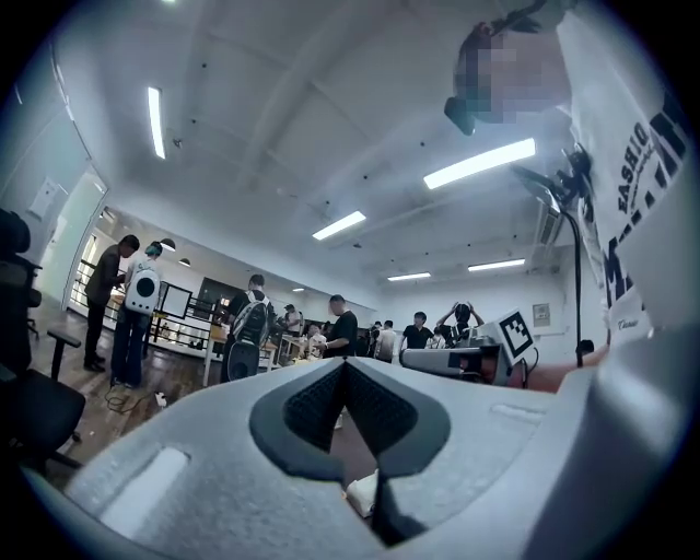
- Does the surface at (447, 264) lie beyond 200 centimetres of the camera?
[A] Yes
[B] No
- A
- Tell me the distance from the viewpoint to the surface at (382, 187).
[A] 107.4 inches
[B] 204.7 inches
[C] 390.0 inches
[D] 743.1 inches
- A
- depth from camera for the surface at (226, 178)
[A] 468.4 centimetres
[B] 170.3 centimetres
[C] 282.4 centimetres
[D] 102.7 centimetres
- C
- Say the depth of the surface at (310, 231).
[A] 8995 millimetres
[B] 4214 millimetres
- B
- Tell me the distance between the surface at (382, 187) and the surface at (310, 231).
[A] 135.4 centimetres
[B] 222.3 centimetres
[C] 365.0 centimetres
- B
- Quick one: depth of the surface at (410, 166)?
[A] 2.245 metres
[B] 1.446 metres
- A
